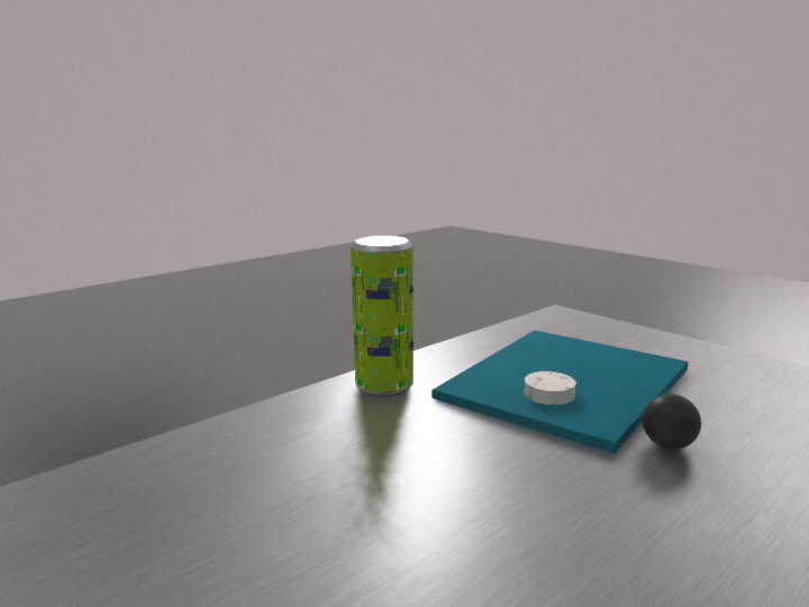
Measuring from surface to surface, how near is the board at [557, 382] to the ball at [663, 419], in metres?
0.01
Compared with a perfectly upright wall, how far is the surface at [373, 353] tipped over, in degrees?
0
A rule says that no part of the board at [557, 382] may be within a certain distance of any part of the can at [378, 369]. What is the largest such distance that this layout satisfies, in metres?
0.02
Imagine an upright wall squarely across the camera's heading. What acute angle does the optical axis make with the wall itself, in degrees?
74
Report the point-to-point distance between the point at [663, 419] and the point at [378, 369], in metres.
0.23
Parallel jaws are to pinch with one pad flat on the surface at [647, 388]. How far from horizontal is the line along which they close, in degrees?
90
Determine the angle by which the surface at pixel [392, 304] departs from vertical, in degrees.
0
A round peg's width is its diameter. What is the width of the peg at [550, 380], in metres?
0.04
